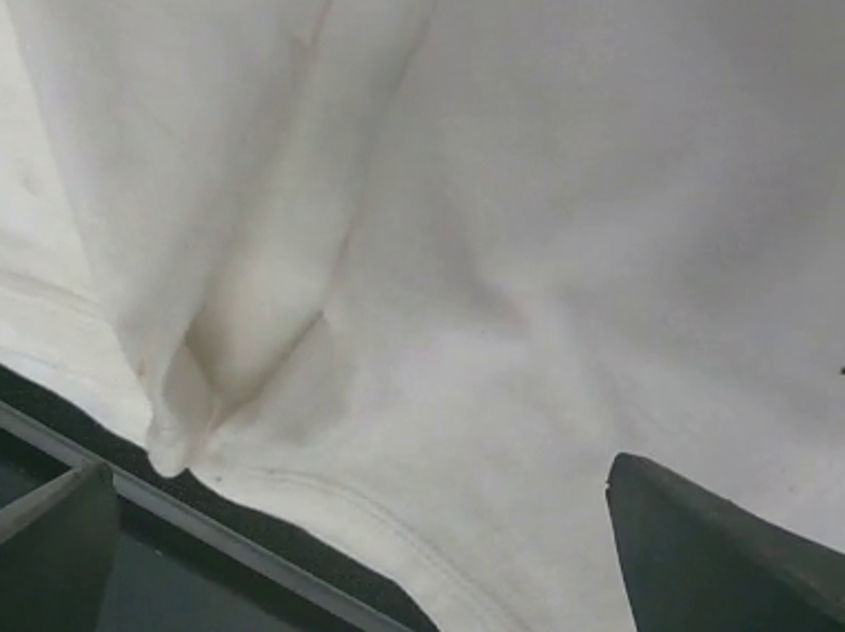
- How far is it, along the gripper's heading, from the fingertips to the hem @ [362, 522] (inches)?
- Around 1.1 inches to go.
